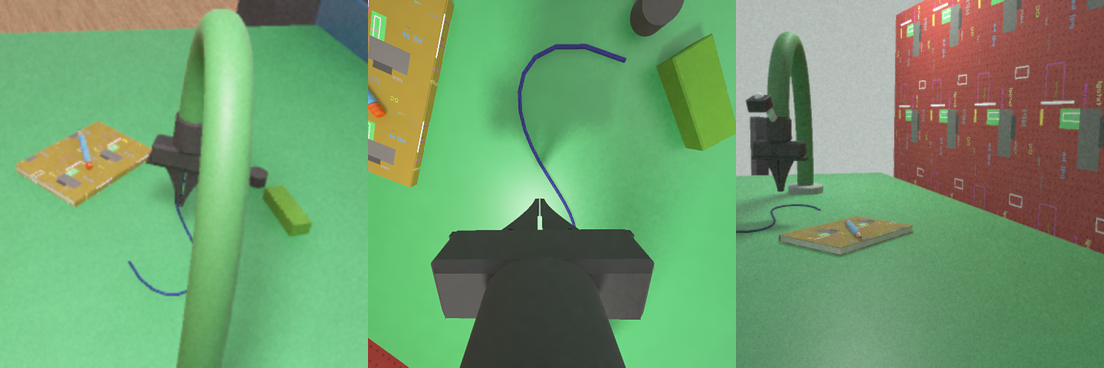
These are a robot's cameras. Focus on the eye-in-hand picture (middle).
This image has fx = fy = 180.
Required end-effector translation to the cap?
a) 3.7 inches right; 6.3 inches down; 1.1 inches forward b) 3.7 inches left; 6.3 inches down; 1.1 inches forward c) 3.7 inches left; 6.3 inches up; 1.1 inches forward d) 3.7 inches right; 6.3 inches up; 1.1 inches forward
d) 3.7 inches right; 6.3 inches up; 1.1 inches forward
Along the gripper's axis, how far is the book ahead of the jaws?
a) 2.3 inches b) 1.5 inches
b) 1.5 inches
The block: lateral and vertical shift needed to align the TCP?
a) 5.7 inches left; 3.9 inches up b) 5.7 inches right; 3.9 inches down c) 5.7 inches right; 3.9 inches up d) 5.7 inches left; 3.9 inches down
c) 5.7 inches right; 3.9 inches up
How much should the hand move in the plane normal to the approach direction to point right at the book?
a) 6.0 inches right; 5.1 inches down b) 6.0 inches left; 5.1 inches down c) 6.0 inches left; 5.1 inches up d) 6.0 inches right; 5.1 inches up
c) 6.0 inches left; 5.1 inches up
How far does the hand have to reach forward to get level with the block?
0.9 inches.
